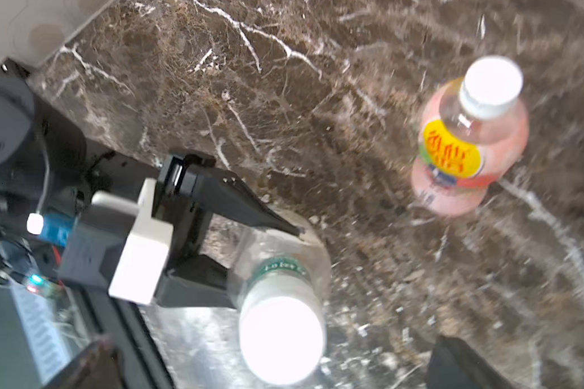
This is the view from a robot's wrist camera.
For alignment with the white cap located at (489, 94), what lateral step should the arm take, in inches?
Right: 4.8 inches

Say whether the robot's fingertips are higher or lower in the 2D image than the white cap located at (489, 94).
Lower

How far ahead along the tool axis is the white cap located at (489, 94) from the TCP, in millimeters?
Approx. 144 millimeters

